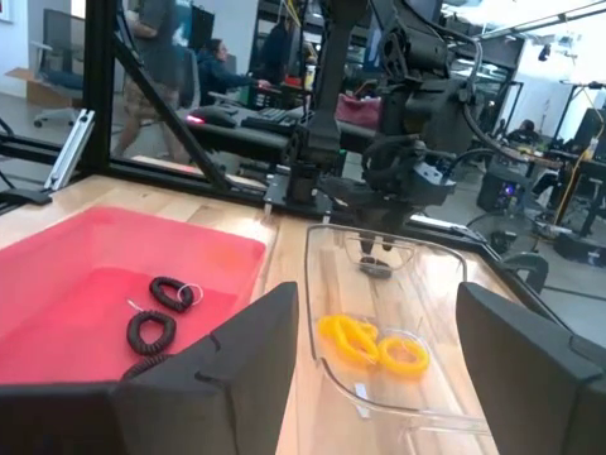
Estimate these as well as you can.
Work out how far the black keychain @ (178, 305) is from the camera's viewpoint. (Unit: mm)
397 millimeters
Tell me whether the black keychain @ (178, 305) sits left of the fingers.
yes
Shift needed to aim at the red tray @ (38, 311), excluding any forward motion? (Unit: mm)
left 272 millimeters / down 130 millimeters
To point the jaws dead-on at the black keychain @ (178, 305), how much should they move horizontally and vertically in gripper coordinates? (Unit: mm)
left 174 millimeters / down 153 millimeters
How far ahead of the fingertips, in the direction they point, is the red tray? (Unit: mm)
201 millimeters
